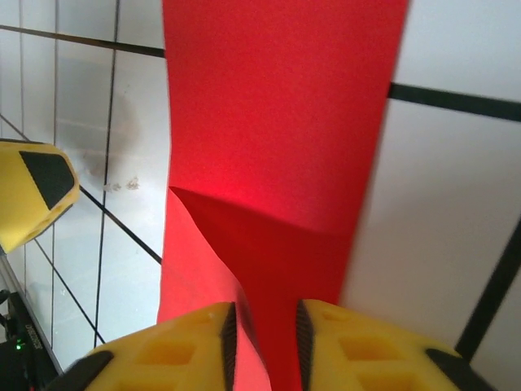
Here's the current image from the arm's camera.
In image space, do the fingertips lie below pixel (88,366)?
no
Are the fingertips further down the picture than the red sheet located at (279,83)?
yes
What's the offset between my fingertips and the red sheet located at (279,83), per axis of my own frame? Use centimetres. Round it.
0 to the right; 6 up; 4 forward
